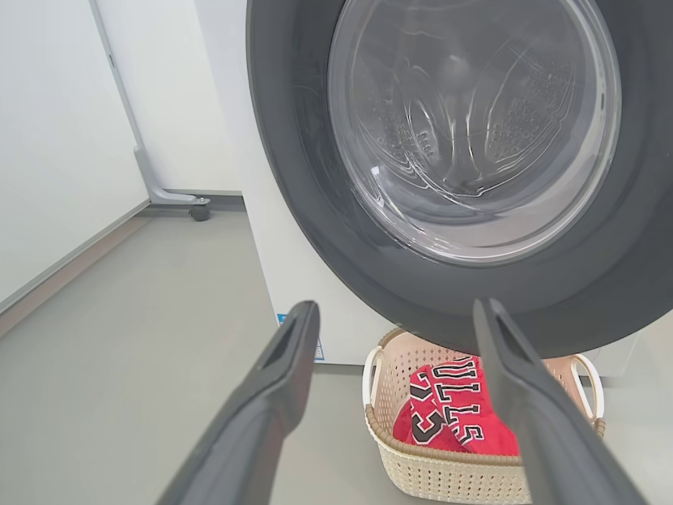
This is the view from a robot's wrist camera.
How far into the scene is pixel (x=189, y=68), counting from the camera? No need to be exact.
Roughly 1074 mm from the viewpoint.
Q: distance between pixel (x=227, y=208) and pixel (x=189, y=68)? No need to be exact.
Around 389 mm.
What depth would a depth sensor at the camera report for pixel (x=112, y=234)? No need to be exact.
Approximately 1192 mm.
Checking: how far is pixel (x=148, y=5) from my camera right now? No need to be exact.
It's 1013 mm away.
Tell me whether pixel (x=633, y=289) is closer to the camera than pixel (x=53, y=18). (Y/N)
Y
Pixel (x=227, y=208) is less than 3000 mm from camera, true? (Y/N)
Y
